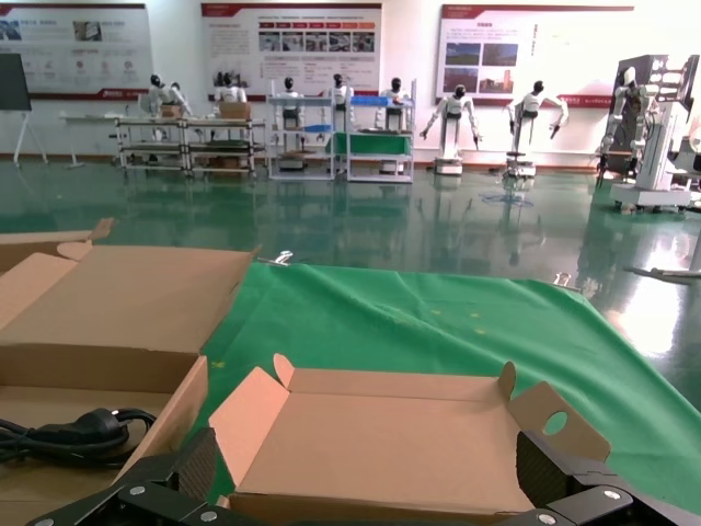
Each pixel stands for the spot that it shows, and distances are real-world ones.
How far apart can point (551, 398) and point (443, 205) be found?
3622 millimetres

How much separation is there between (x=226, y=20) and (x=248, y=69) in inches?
23.85

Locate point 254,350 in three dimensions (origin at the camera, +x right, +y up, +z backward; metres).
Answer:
(-0.123, -0.107, -0.540)

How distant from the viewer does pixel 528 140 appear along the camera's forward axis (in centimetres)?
439.3

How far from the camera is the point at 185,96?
5.410 meters

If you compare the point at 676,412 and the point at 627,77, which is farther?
the point at 627,77

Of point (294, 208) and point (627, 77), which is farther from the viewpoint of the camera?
point (627, 77)

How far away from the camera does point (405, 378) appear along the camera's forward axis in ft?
1.575

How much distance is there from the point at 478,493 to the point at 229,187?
4.448m

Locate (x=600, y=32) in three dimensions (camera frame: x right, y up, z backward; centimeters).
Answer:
(262.0, 245.5, -447.7)

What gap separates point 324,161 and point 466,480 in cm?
485.6

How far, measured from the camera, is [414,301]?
2.205 ft

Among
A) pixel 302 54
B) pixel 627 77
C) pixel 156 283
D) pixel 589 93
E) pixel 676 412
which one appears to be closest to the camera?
pixel 676 412

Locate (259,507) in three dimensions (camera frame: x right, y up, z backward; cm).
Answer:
(-6.4, -16.6, -29.0)

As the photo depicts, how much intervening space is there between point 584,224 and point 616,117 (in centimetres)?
156.0

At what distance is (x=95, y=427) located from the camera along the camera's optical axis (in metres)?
0.345

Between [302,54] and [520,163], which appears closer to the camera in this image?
[520,163]

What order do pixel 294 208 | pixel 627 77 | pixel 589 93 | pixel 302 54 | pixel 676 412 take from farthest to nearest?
pixel 302 54 > pixel 589 93 > pixel 627 77 > pixel 294 208 > pixel 676 412

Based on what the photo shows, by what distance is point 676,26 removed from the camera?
434.5cm

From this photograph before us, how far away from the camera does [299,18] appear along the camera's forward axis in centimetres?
496.2

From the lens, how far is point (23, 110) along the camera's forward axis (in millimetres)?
5010

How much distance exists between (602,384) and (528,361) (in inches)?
3.22

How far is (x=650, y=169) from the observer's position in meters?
3.769
